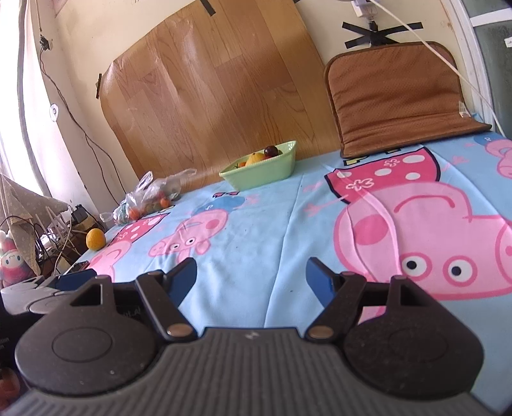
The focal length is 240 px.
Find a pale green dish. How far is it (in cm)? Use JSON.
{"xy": [264, 172], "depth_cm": 47.2}
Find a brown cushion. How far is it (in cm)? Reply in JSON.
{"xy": [393, 96], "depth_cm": 44.0}
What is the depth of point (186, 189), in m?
0.722
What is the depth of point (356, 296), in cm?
7.3
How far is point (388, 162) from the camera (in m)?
0.343
